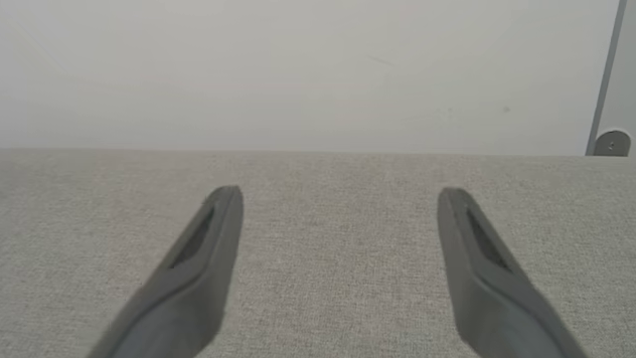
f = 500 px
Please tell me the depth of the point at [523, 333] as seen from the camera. Roughly 7.4 cm.
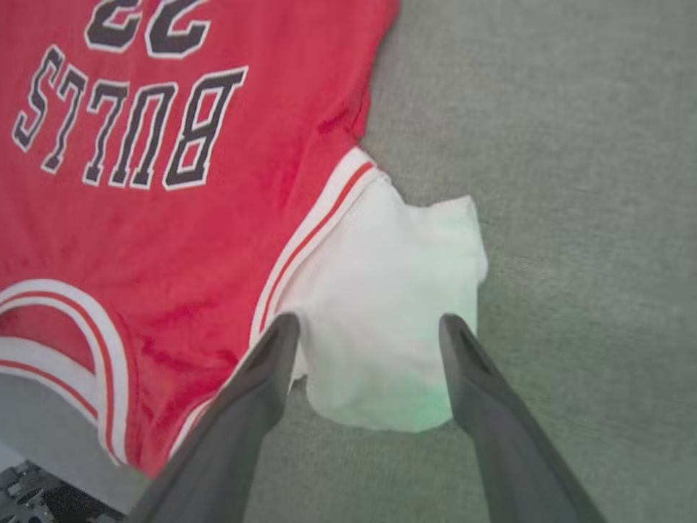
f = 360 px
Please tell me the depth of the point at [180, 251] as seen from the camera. Roughly 19.0 cm.
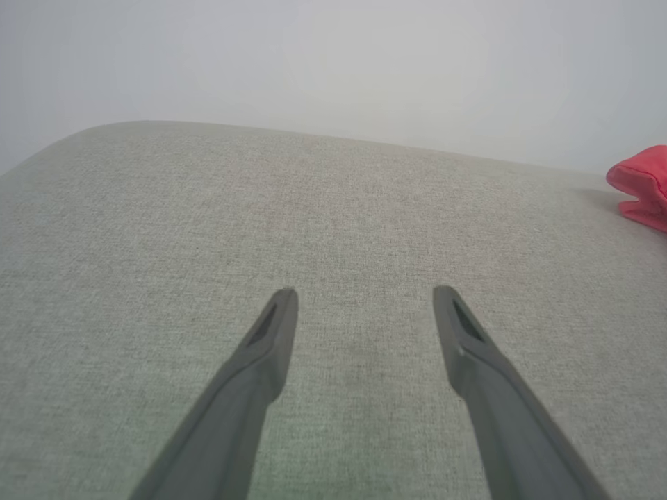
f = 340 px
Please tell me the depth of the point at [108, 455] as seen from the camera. Roughly 14.3 cm.
